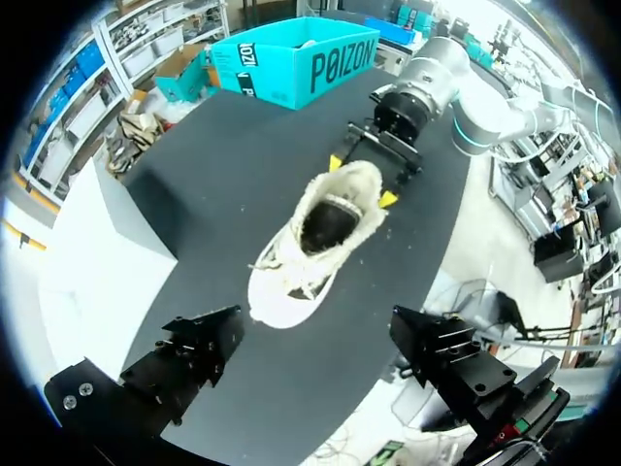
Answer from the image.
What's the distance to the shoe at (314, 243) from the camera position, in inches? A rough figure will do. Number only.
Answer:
9
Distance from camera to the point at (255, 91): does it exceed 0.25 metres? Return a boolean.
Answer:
True
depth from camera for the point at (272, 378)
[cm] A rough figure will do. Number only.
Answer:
23
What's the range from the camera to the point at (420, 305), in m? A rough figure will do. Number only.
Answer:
0.28
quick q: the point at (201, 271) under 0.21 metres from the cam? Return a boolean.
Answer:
False
